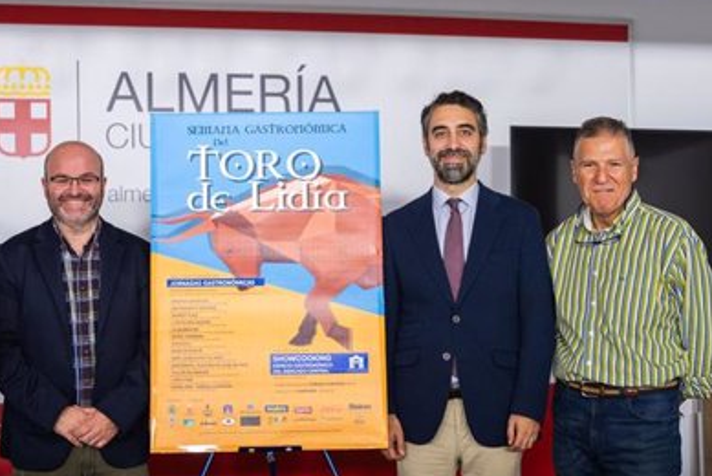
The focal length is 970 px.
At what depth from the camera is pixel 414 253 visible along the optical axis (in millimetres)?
3043

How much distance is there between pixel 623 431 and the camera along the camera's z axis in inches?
109

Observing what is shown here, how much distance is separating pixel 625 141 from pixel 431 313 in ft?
2.50

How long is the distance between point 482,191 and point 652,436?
0.91 m

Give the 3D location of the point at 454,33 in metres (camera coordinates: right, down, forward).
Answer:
(0.49, -1.02, 4.93)

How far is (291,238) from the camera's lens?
2.87m

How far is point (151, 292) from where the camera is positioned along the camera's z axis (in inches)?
113

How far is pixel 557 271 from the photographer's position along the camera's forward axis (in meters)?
3.03

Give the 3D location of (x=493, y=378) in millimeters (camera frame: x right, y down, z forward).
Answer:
(417, 426, 2959)

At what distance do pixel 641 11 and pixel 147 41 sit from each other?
8.35 feet

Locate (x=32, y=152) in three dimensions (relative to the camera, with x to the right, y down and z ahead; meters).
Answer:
(-1.51, -0.40, 4.53)

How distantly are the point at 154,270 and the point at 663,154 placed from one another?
2.95m

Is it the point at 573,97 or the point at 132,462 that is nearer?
the point at 132,462

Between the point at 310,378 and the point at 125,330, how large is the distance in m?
0.62

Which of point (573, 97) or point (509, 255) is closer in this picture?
point (509, 255)

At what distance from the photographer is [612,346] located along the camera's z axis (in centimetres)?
280

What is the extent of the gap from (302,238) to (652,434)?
1.14m

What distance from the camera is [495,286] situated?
298cm

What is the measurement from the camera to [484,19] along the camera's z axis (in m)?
4.97

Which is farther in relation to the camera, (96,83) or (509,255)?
(96,83)

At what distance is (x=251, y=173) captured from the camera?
2.90m
